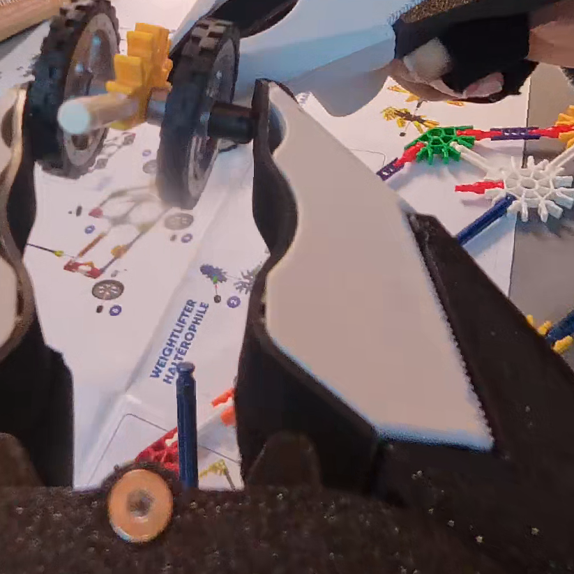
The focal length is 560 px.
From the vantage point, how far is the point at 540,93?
1.152 feet

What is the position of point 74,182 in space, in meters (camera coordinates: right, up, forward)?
(-0.143, 0.069, 0.351)

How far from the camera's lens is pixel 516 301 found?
28.0 cm

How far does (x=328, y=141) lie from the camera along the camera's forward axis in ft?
0.371

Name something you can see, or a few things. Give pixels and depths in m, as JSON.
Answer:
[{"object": "small wheel assembly", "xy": [136, 100], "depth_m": 0.112}, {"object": "printed instruction sheet", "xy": [161, 299], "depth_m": 0.295}]

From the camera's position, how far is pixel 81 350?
28.2 centimetres

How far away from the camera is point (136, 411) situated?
0.263 meters

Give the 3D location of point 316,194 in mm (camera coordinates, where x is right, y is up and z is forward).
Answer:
(4, 17, 101)

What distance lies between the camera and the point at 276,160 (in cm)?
10.6

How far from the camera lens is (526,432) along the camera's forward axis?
0.076 m

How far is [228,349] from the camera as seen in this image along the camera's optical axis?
0.908 feet
